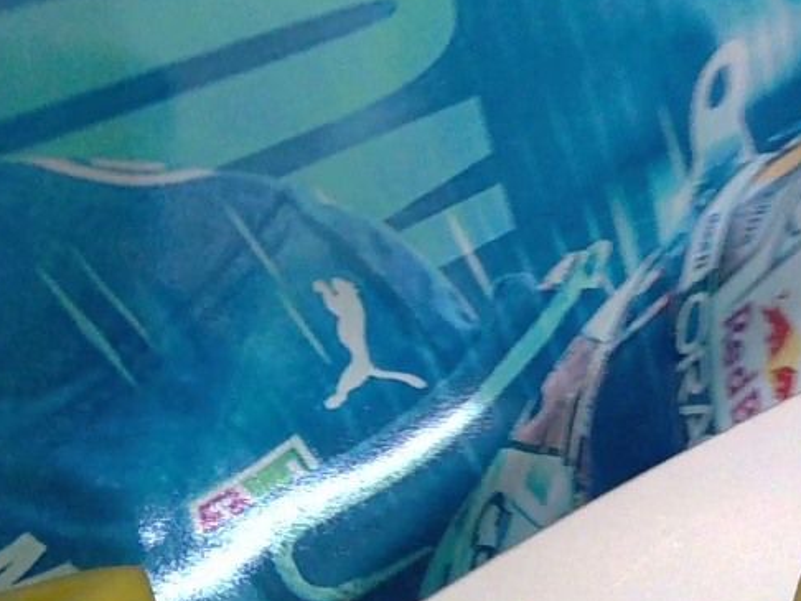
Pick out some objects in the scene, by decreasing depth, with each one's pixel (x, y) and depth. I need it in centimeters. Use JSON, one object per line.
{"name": "white strip", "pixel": [679, 167], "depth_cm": 13.3}
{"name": "white strip", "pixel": [625, 228], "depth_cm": 13.0}
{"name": "white strip", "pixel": [455, 226], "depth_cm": 11.0}
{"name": "white strip", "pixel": [89, 331], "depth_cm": 8.5}
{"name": "white strip", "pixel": [56, 165], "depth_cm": 7.8}

